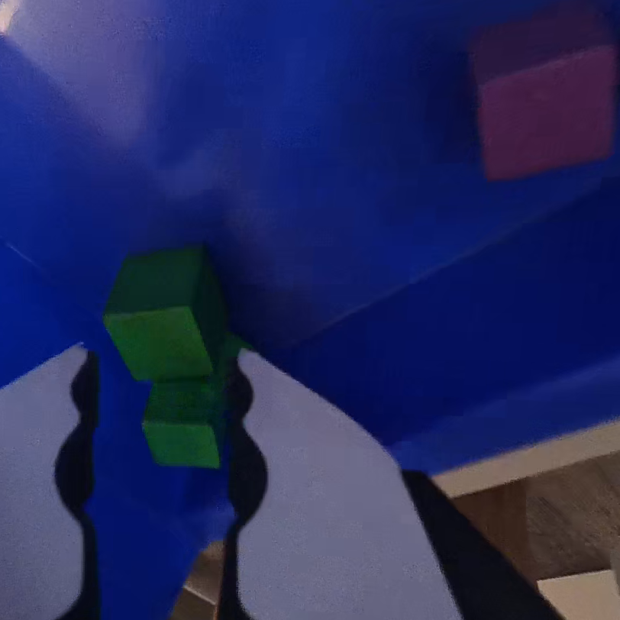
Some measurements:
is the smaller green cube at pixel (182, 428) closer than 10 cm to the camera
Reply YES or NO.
NO
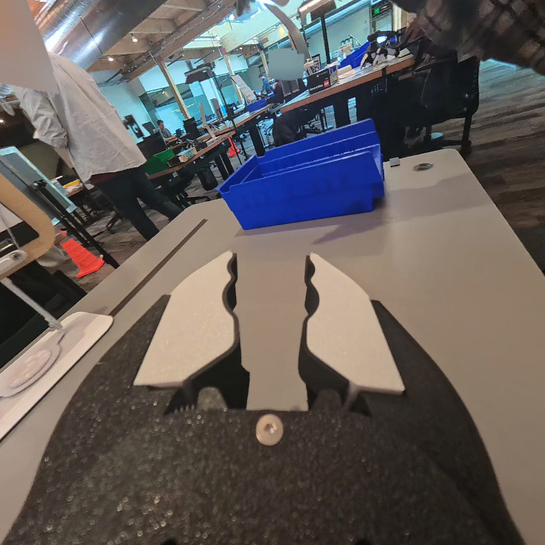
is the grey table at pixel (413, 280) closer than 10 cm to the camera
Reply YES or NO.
NO
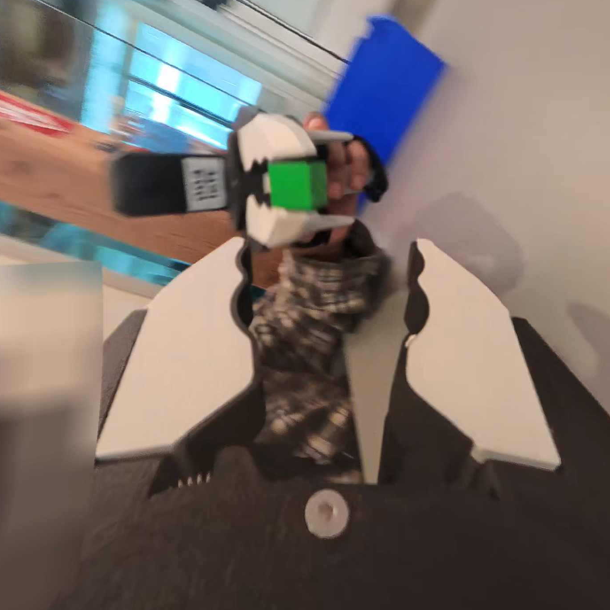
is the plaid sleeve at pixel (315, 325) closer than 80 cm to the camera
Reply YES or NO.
YES
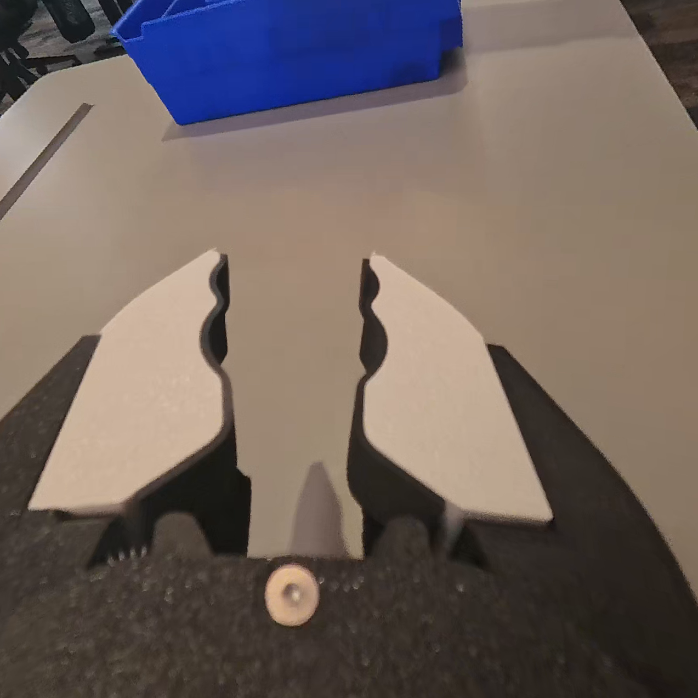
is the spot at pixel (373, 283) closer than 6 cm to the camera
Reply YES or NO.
NO
